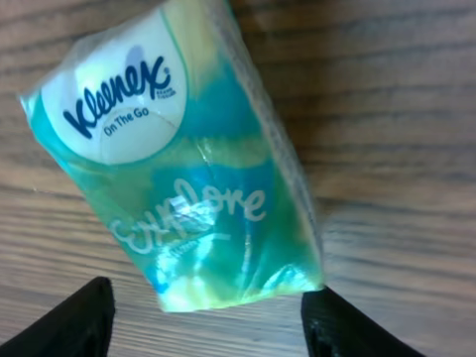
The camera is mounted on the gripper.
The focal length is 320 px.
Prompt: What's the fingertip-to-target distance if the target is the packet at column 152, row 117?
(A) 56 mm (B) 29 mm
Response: (A)

